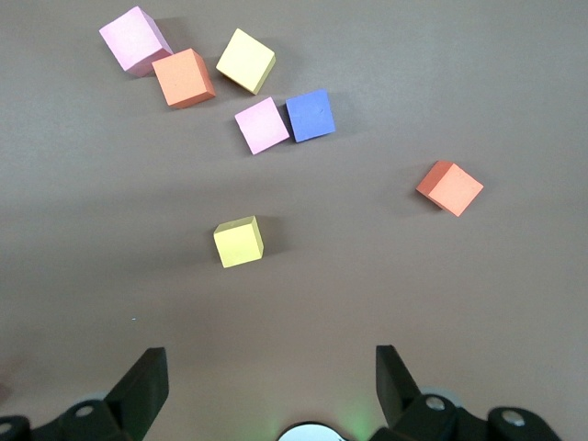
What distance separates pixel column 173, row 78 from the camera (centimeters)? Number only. 48.8
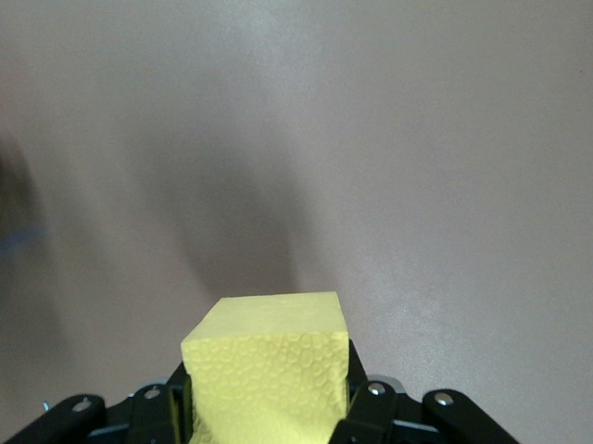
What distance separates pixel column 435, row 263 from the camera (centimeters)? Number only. 27.2
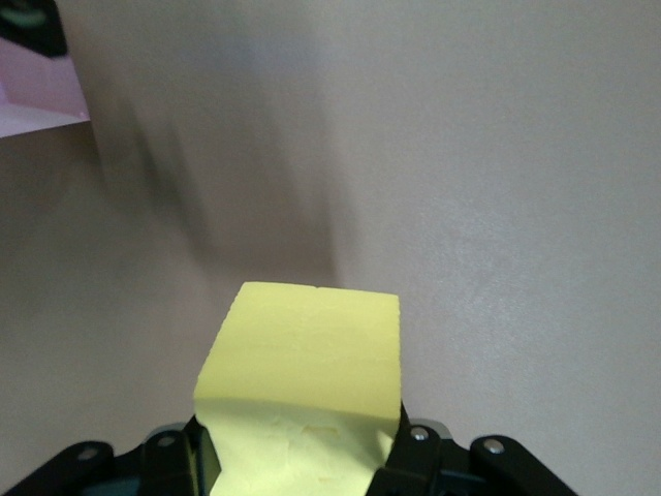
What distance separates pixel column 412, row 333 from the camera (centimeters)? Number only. 24.7
